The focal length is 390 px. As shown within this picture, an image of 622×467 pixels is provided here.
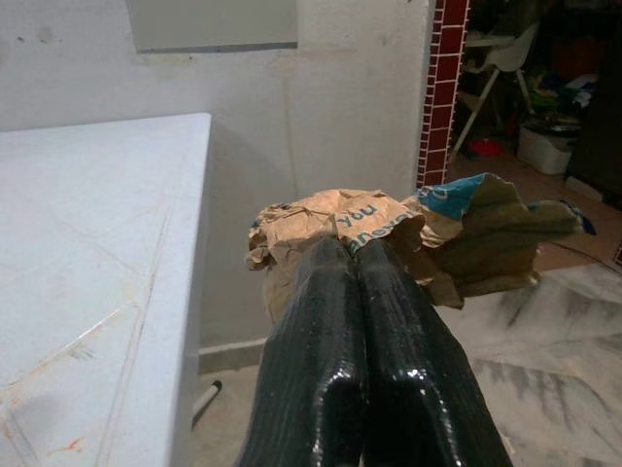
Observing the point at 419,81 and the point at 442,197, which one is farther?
the point at 419,81

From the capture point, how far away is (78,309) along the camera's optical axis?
0.944 ft

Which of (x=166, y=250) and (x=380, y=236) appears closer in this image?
(x=380, y=236)

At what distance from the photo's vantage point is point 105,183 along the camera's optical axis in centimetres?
51.0

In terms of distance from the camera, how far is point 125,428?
0.665 ft

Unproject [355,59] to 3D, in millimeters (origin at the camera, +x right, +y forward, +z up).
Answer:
(92, 837, 358)

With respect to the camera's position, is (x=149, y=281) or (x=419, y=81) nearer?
(x=149, y=281)

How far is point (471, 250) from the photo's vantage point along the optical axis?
0.381ft

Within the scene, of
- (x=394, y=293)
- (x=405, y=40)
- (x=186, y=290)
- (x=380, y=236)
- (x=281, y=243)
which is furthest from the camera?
(x=405, y=40)

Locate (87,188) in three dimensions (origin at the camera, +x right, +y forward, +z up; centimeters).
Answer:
(-28.7, 49.9, 5.0)

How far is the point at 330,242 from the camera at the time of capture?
9.7cm

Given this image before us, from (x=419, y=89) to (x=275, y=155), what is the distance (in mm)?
358

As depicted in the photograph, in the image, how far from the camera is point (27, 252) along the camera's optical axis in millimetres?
364

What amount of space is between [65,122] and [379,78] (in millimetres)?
671

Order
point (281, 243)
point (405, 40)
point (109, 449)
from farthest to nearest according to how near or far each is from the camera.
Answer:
point (405, 40) > point (109, 449) > point (281, 243)

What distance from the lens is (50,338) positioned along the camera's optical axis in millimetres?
262

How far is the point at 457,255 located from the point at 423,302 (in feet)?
0.174

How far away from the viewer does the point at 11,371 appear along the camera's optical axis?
239mm

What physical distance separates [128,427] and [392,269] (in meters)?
0.193

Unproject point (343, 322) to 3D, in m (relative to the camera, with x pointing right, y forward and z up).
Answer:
(0.005, 0.064, -0.015)

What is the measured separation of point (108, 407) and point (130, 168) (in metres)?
0.413

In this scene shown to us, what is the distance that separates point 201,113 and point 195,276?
57.9 centimetres

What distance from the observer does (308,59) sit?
32.38 inches
